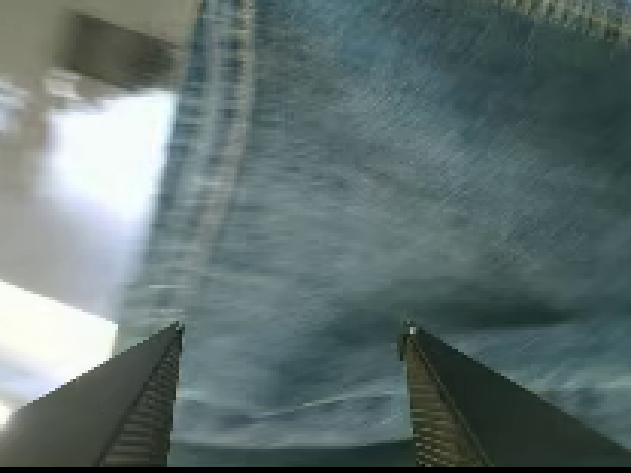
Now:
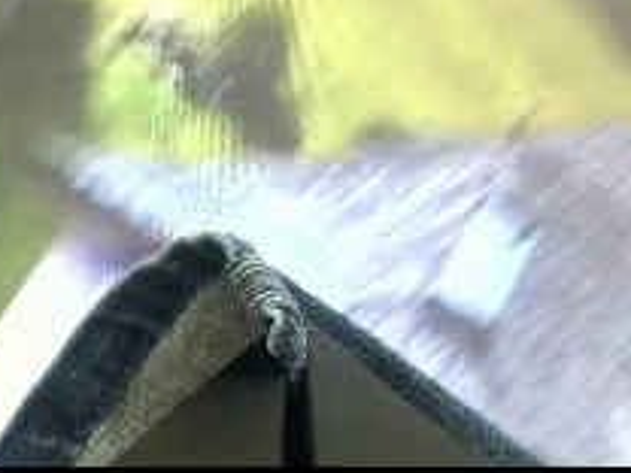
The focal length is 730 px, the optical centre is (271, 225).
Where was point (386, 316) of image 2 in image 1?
out of view
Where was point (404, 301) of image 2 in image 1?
out of view
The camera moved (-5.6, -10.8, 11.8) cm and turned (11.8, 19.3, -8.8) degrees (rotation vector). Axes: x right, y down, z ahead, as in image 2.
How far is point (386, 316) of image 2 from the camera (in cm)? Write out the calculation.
Match in image 1: out of view, so can't triangulate
Estimated depth ≈ 21.2 cm
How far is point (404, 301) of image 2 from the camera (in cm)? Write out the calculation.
Match in image 1: out of view, so can't triangulate
Estimated depth ≈ 21.3 cm
